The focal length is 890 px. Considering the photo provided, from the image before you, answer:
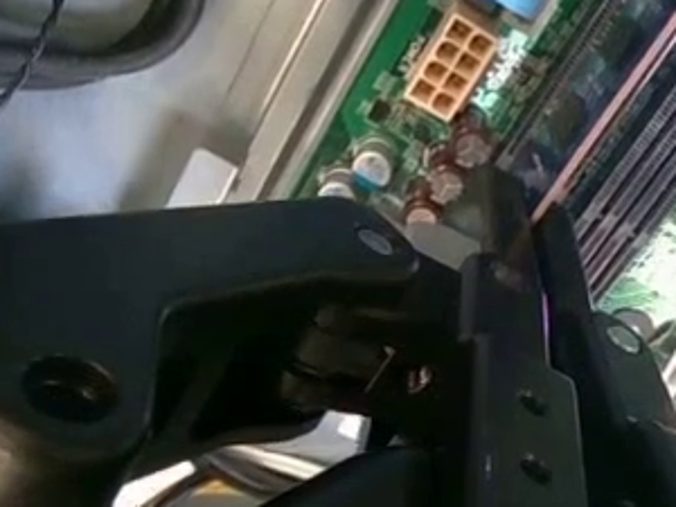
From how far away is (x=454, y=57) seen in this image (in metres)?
0.16

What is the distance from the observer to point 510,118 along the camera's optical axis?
0.17 meters

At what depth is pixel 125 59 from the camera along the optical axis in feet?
0.61

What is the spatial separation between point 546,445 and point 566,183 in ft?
0.30

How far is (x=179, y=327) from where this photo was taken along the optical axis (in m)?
0.09

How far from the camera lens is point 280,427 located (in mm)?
109

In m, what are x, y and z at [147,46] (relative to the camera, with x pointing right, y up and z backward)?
(-0.037, 0.041, -0.185)

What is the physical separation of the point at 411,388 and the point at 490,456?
3.0 cm

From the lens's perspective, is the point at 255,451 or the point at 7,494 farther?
the point at 255,451

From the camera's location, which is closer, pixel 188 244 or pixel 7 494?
pixel 7 494

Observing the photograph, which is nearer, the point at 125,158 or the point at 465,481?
the point at 465,481

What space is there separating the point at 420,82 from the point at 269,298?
8.2 centimetres

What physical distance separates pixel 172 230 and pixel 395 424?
0.04 m

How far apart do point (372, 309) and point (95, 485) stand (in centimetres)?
4.3

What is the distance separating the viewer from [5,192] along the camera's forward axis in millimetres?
210

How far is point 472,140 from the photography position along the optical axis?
0.16 metres

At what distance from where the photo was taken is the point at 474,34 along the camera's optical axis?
156mm

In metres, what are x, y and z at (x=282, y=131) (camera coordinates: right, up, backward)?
(-0.011, 0.026, -0.192)

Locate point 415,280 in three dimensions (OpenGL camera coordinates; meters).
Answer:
(0.010, -0.003, -0.110)

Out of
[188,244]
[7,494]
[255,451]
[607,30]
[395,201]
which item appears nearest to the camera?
[7,494]

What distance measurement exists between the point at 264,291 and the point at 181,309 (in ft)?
0.03

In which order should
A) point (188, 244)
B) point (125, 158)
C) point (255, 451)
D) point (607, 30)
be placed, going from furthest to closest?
point (255, 451) > point (125, 158) > point (607, 30) > point (188, 244)

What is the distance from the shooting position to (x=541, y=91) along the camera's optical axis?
0.537 ft
